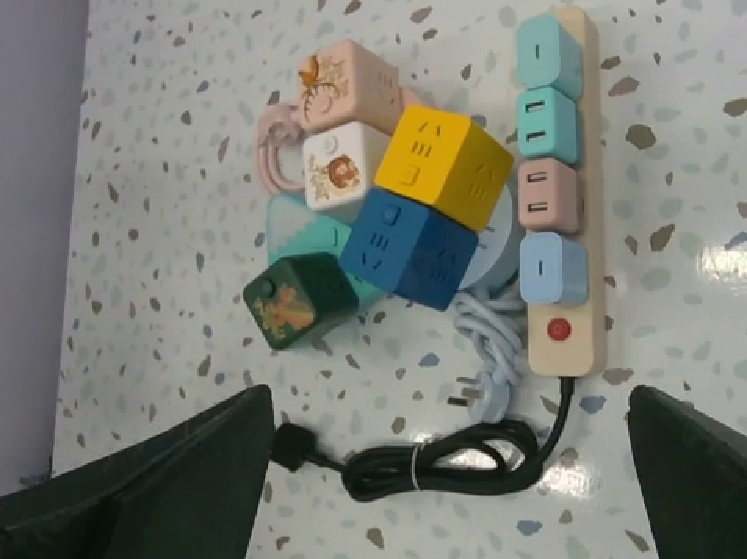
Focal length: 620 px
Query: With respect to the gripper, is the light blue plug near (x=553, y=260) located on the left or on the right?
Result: right
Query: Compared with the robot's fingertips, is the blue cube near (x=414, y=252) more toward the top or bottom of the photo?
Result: top
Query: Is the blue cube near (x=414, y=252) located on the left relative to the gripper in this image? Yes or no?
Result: yes
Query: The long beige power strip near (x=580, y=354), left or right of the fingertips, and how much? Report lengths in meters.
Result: 0.082 meters to the right
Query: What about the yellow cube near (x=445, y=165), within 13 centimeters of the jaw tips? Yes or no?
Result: no
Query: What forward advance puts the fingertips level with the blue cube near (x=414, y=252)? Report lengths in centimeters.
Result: 19.9 centimeters
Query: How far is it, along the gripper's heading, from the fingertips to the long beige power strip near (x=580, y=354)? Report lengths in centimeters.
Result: 16.1 centimeters
